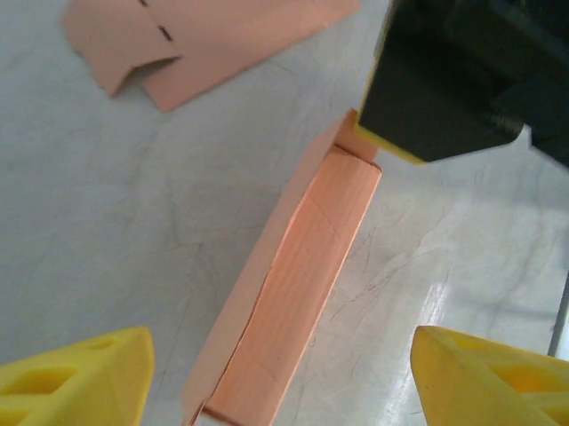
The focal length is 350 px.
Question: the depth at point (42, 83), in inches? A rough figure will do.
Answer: Estimated at 12 inches.

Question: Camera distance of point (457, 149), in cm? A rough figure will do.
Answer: Around 13 centimetres.

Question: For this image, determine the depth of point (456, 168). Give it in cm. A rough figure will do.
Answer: Close to 31 centimetres.

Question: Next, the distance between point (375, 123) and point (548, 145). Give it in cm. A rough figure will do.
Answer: 6 centimetres or so.

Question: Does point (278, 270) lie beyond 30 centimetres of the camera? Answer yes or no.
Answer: No.

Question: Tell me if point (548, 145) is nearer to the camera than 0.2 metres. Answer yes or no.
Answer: Yes.

